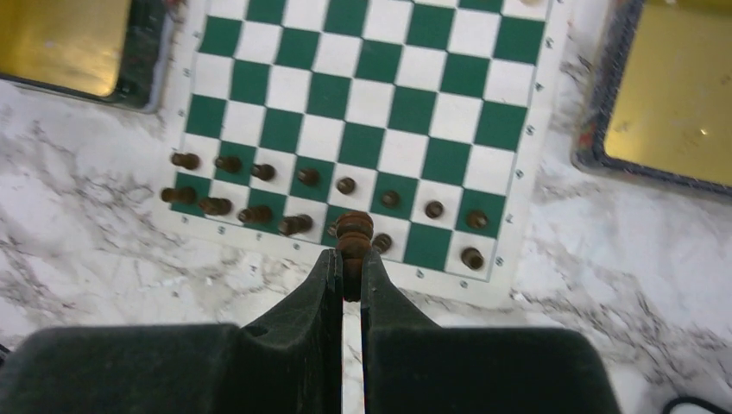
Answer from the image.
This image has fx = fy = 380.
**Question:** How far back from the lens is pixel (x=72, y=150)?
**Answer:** Looks like 36.5 centimetres.

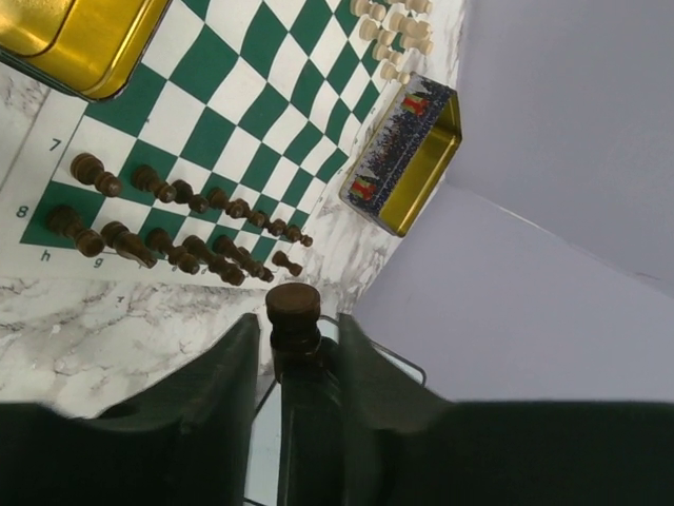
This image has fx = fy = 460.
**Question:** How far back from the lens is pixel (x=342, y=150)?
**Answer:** Looks like 47.1 centimetres.

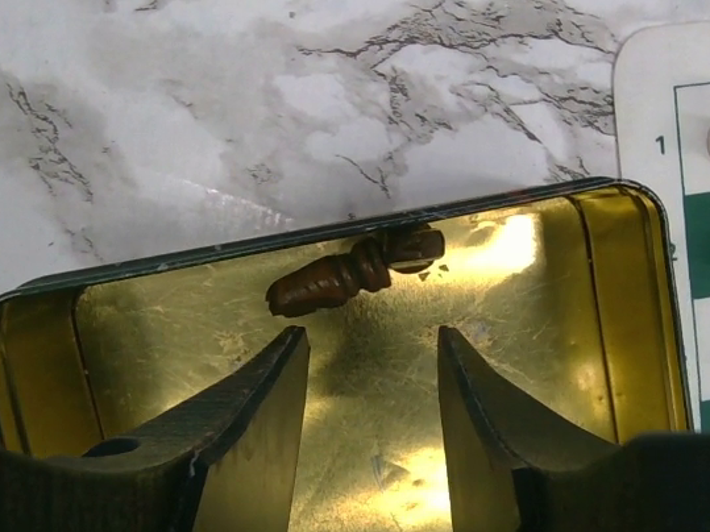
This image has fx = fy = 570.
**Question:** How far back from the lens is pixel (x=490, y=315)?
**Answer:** Looks like 19.0 centimetres.

